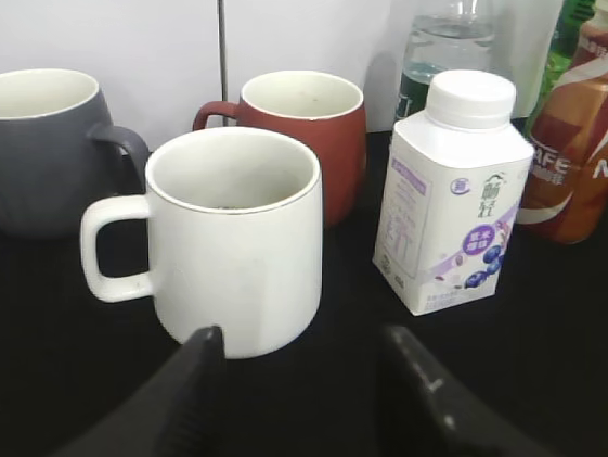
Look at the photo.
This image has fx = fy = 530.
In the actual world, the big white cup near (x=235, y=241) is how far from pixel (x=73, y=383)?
10.1 centimeters.
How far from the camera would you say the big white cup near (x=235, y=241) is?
22.5 centimeters.
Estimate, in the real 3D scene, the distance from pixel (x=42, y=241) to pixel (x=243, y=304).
15.7 centimeters.
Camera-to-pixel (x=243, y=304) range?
24.2 centimeters.
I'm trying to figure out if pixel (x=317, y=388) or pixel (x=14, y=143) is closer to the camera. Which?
Pixel (x=317, y=388).
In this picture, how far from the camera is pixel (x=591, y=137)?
31.5 centimeters.
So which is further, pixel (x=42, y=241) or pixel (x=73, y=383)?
Pixel (x=42, y=241).
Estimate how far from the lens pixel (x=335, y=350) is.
26.5 centimeters.
